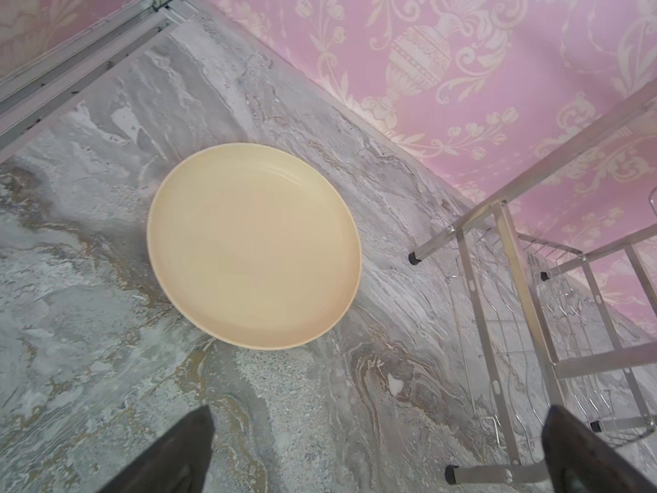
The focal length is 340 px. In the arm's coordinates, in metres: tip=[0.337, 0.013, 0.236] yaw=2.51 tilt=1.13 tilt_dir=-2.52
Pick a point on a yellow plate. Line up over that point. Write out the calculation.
Yellow plate: pixel (254, 243)
Where the gripper would land: (202, 452)
Offset right in the picture ≈ 0.007 m
Offset up in the picture ≈ 0.167 m
Picture right, in the arm's axes = (cos(yaw), sin(yaw)) = (cos(2.51), sin(2.51)) = (-0.807, 0.590)
Picture up, in the arm's axes = (-sin(yaw), cos(yaw)) = (-0.590, -0.807)
Move = offset right × picture right + offset up × picture up = 0.007 × (-0.807, 0.590) + 0.167 × (-0.590, -0.807) = (-0.104, -0.131) m
Goal = tip + move = (0.337, 0.013) + (-0.104, -0.131) = (0.233, -0.118) m
Distance to move = √((-0.104)² + (-0.131)²) = 0.167 m
Lined up before the move (within 0.02 m)? 0.167 ≥ 0.02, so no
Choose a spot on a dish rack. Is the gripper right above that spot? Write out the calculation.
Dish rack: pixel (548, 365)
Where the gripper would land: (202, 452)
Offset right in the picture ≈ 0.222 m
Offset up in the picture ≈ 0.054 m
Picture right, in the arm's axes = (cos(yaw), sin(yaw)) = (cos(2.51), sin(2.51)) = (-0.807, 0.590)
Picture up, in the arm's axes = (-sin(yaw), cos(yaw)) = (-0.590, -0.807)
Move = offset right × picture right + offset up × picture up = 0.222 × (-0.807, 0.590) + 0.054 × (-0.590, -0.807) = (-0.211, 0.087) m
Goal = tip + move = (0.337, 0.013) + (-0.211, 0.087) = (0.126, 0.100) m
Distance to move = √((-0.211)² + 0.087²) = 0.228 m
Lined up (within 0.02 m)? 0.228 ≥ 0.02, so no
